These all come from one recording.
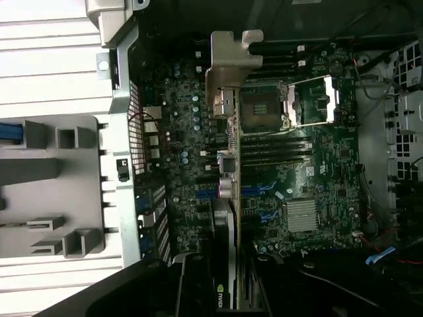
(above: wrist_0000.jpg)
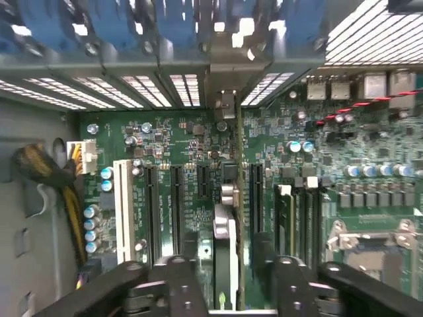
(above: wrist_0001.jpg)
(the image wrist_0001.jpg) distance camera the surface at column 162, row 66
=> About 0.098 m from the camera.
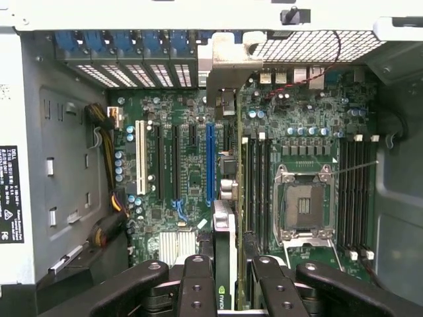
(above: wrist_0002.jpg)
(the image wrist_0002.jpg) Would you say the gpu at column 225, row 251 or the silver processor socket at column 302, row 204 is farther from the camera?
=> That would be the silver processor socket.
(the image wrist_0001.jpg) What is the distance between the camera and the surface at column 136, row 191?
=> The surface at column 136, row 191 sits about 0.201 m away.
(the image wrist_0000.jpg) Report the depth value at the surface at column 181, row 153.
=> It's about 0.366 m away.
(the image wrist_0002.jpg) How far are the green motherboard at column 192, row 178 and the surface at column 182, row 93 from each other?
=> Just about 0.102 m.
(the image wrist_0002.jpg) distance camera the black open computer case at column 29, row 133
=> 0.170 m from the camera.
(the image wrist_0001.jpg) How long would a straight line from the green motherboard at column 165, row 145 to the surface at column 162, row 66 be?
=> Roughly 0.109 m.
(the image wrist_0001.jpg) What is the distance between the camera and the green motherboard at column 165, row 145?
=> I'd estimate 0.203 m.
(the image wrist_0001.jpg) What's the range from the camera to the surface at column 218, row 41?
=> Estimated at 0.094 m.
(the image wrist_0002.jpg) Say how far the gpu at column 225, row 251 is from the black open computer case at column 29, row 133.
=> They're about 0.147 m apart.
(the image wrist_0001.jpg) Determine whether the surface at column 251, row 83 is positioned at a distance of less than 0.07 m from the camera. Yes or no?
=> No.
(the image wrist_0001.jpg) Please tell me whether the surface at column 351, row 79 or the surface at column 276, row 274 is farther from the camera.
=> Looks like the surface at column 351, row 79.
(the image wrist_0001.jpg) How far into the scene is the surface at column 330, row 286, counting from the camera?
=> Estimated at 0.090 m.
